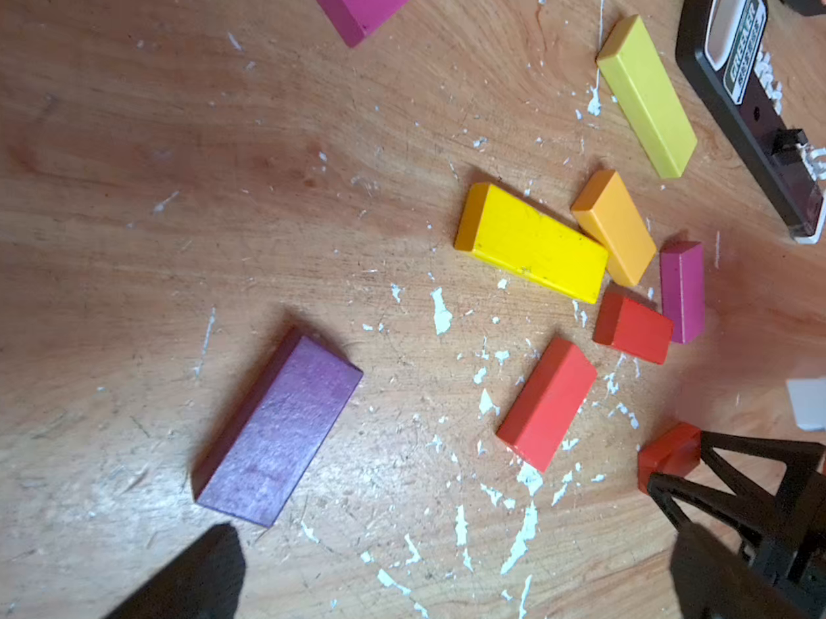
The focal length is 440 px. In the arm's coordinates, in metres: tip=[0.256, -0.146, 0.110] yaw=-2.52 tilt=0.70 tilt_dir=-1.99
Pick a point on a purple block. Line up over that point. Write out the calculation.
Purple block: pixel (280, 426)
Spot straight below the gripper: (324, 421)
Gap right in the image ≈ -0.015 m
Gap up in the image ≈ 0.002 m
Image right, in the arm's axes = (cos(yaw), sin(yaw)) = (cos(-2.52), sin(-2.52)) = (-0.813, -0.582)
Image up, in the arm's axes = (-sin(yaw), cos(yaw)) = (0.582, -0.813)
Move = gap right × image right + gap up × image up = -0.015 × (-0.813, -0.582) + 0.002 × (0.582, -0.813) = (0.013, 0.007) m
Goal = tip + move = (0.256, -0.146) + (0.013, 0.007) = (0.269, -0.139) m
Distance to move = √(0.013² + 0.007²) = 0.015 m
Lined up to begin with (within 0.02 m)? 0.015 < 0.02, so yes
